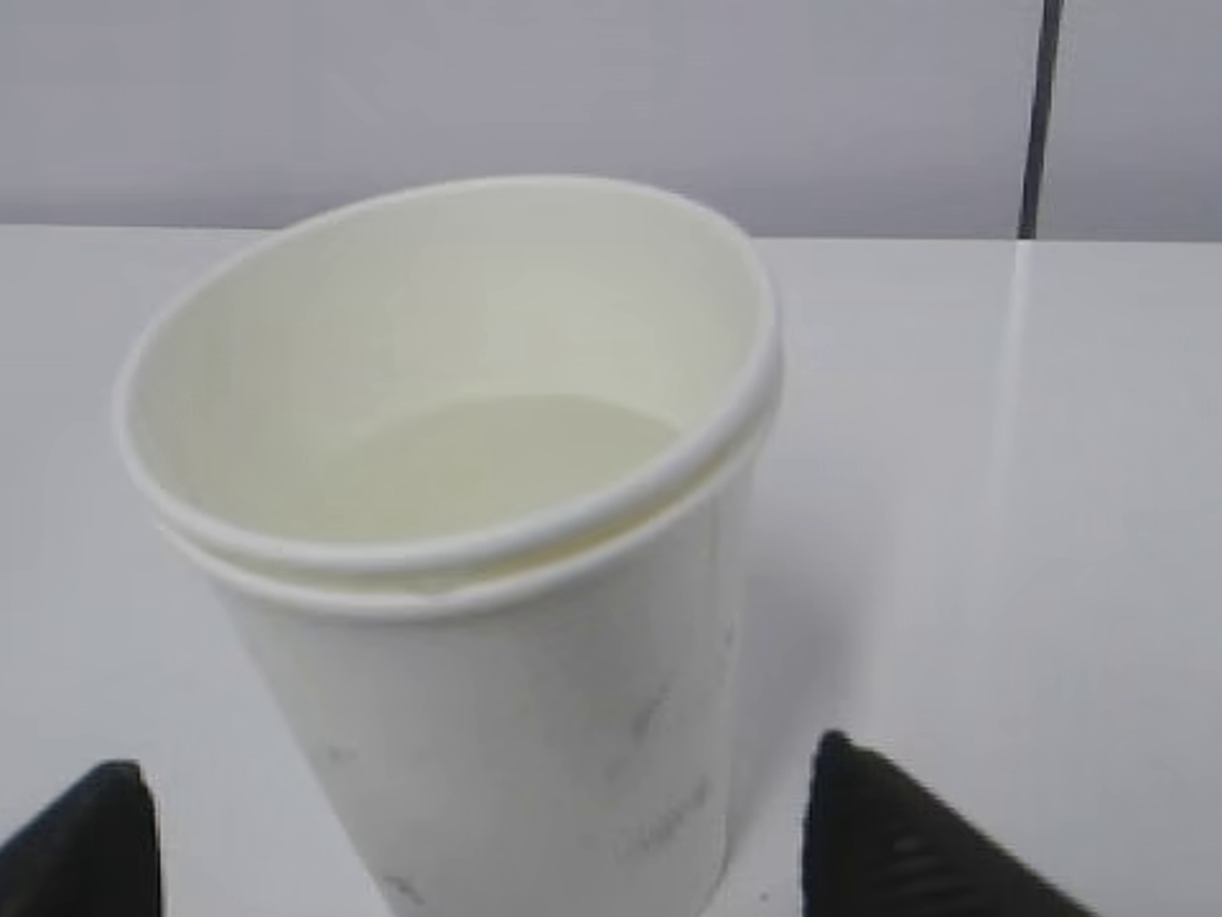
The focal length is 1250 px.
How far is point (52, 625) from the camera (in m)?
0.254
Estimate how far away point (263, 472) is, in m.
0.157
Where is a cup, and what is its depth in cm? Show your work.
Location: (449, 431)
Endpoints: (348, 209), (724, 830)
Span in pixels = √((724 - 348)² + (830 - 209)²) = 726 px
Real span ≈ 9.8 cm
Depth = focal length × real span / span in pixels = 1250 × 9.8 / 726 = 16.9 cm
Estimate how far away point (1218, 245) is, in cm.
28.3
